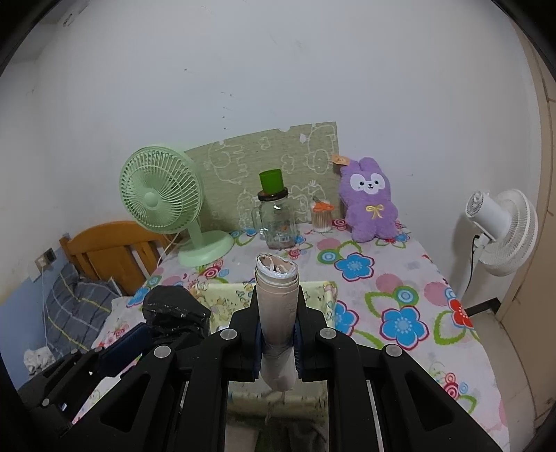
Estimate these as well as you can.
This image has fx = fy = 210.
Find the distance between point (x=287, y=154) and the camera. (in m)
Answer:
0.556 meters.
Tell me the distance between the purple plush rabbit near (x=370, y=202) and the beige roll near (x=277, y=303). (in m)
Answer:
0.460 meters.
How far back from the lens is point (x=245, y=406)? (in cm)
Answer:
15.0 centimeters.
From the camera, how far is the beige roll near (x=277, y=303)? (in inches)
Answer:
3.0 inches.
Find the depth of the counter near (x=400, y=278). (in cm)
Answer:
35.4 centimeters.
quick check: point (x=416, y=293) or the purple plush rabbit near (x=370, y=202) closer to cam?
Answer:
Point (x=416, y=293).
